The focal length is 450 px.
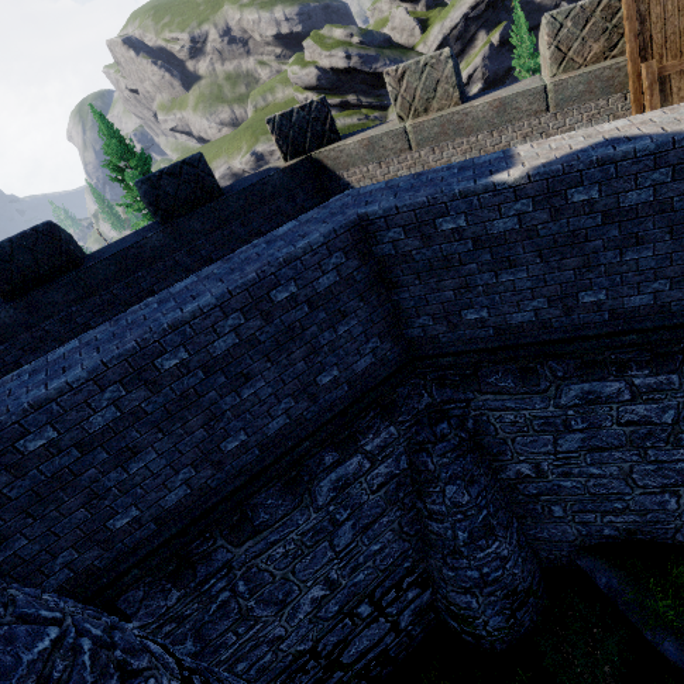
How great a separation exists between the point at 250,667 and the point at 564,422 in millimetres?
7254

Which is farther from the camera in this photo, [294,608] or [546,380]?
[294,608]

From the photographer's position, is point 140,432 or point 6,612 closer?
point 6,612

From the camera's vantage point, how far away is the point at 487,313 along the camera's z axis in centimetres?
639

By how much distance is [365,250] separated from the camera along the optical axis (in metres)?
6.11

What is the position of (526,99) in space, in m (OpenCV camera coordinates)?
(3.45, -4.53, 7.78)

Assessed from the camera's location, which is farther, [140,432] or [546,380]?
[546,380]

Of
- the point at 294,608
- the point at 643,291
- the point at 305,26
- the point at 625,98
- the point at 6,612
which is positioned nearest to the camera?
the point at 6,612

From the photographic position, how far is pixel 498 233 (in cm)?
554

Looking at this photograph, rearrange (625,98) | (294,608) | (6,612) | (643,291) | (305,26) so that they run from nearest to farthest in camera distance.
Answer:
(6,612), (643,291), (625,98), (294,608), (305,26)

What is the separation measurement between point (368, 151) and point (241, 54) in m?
81.7

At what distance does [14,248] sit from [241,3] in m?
84.1

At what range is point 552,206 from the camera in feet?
16.9

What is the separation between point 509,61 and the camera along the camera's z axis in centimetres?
5519

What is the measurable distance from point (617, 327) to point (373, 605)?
776 cm

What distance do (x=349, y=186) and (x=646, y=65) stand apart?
19.2 ft

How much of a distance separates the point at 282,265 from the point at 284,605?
21.3ft

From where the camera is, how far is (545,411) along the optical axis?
8042mm

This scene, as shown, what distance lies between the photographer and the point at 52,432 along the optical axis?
5.20m

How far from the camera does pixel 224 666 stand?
28.2 ft

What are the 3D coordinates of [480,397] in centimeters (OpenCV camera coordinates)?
(255, 98, 820)

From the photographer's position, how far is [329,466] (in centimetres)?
800

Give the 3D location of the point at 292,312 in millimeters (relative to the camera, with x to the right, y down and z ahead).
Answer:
(-626, -414, 5965)
